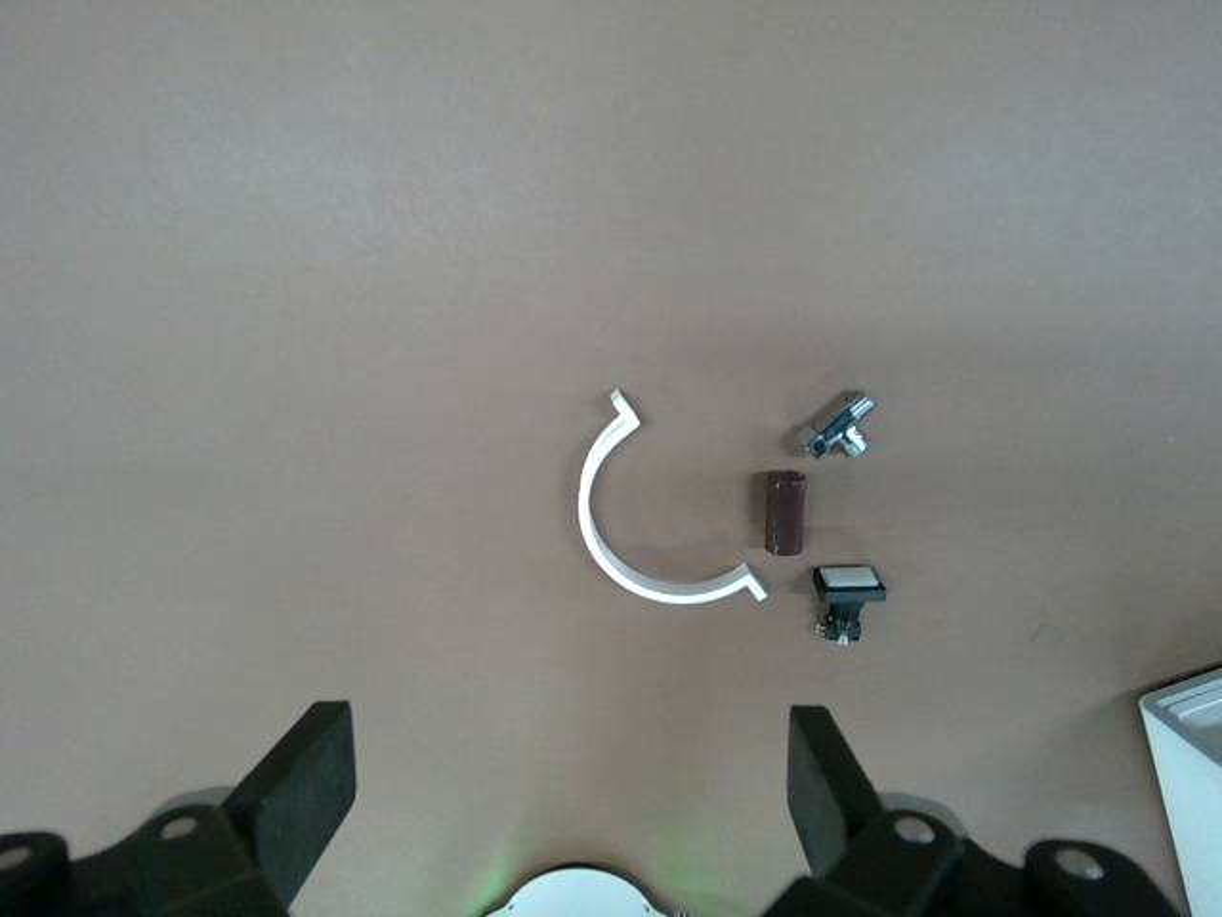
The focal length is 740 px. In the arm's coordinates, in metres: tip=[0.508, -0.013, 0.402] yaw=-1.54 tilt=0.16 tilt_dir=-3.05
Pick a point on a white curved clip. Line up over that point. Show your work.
White curved clip: pixel (676, 593)
Going straight down, the gripper lands at: (598, 413)
Gap right in the picture ~ 0.060 m
Gap up in the picture ~ -0.143 m
Picture right, in the arm's axes = (cos(yaw), sin(yaw)) = (cos(-1.54), sin(-1.54)) = (0.031, -1.000)
Picture up, in the arm's axes = (-sin(yaw), cos(yaw)) = (1.000, 0.031)
Move = gap right * picture right + gap up * picture up = 0.060 * (0.031, -1.000) + (-0.143) * (1.000, 0.031) = (-0.141, -0.064) m
Target = tip + move = (0.508, -0.013) + (-0.141, -0.064) = (0.367, -0.077) m
Length of the move = sqrt((-0.141)**2 + (-0.064)**2) = 0.155 m
Lined up before the move (within 0.02 m)? 0.155 >= 0.02, so no
